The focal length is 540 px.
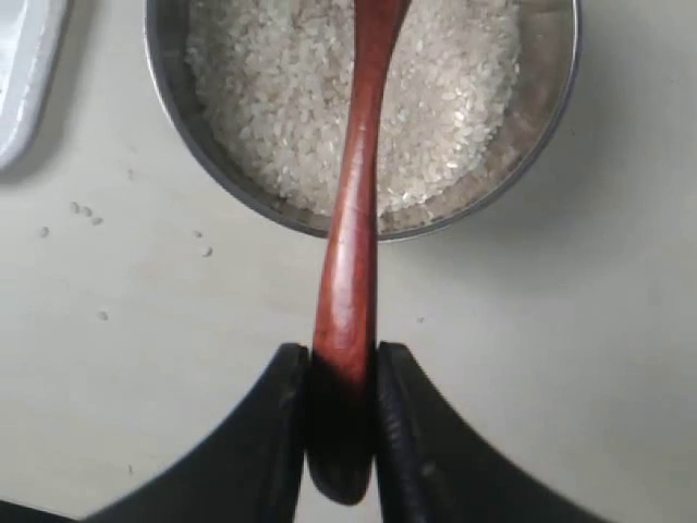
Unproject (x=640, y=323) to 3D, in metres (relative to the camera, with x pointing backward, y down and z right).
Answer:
(-0.245, 0.038, 0.133)

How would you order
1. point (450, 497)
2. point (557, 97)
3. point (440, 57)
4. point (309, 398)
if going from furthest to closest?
point (440, 57) > point (557, 97) > point (309, 398) > point (450, 497)

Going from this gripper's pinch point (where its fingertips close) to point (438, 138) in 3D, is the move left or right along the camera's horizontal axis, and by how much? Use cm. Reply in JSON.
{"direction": "right", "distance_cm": 3.4}

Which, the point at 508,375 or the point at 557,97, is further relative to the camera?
the point at 508,375

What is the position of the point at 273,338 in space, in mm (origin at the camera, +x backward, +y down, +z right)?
(-237, 44, -32)

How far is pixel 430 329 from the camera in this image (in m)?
0.241

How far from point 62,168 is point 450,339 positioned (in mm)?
184

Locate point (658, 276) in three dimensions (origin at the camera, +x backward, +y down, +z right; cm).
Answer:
(-24.5, 1.7, 14.1)

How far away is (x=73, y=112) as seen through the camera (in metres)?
0.231

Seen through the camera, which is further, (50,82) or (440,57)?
(50,82)

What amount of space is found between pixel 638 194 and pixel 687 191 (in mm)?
23

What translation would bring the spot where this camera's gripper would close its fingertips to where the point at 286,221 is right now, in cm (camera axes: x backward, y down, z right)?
(-5.3, -3.8, -1.9)

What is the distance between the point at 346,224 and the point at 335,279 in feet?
0.035

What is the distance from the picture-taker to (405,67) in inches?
7.86

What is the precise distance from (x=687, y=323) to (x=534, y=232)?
0.269 feet

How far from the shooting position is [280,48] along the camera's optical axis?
0.639ft

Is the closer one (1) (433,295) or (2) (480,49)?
(2) (480,49)

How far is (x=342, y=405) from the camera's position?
0.326ft

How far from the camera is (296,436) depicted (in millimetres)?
88

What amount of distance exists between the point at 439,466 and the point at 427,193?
0.138m

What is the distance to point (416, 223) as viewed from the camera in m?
0.187

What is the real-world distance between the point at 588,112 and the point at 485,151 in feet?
0.236

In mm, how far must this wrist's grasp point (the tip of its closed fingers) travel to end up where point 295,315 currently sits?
119

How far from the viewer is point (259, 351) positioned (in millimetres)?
237

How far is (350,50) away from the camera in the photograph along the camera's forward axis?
0.201 meters

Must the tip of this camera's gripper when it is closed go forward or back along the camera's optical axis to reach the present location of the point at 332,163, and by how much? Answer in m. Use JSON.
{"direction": "forward", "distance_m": 0.076}

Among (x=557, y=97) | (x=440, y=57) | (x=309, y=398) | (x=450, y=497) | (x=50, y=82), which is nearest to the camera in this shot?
(x=450, y=497)
